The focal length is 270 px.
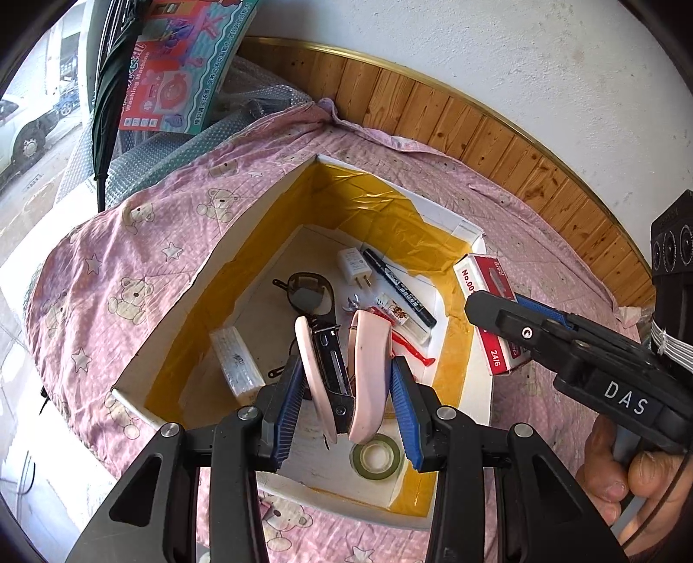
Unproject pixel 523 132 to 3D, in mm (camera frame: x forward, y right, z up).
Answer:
(457, 437, 398)

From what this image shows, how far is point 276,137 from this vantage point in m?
0.501

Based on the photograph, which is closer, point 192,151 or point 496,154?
point 192,151

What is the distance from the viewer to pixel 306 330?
11.3cm

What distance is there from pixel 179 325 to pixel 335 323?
15.9 centimetres

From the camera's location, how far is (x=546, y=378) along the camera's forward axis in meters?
0.339

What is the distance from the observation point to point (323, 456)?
216 mm

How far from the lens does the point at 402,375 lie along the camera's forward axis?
103 millimetres

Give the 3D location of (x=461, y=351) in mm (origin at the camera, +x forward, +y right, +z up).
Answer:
(242, 114, -57)

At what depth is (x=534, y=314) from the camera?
0.339 ft

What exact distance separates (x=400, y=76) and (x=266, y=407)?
0.716m

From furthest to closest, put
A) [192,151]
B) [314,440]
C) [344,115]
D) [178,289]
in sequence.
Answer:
[344,115], [192,151], [178,289], [314,440]

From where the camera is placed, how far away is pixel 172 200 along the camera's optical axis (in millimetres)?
310

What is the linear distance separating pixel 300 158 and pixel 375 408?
1.556ft

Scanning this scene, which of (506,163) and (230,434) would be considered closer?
(230,434)

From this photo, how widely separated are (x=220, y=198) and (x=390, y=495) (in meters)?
0.436

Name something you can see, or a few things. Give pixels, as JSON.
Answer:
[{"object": "colourful toy washing-machine box", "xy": [182, 74]}]

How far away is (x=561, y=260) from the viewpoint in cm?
59.5
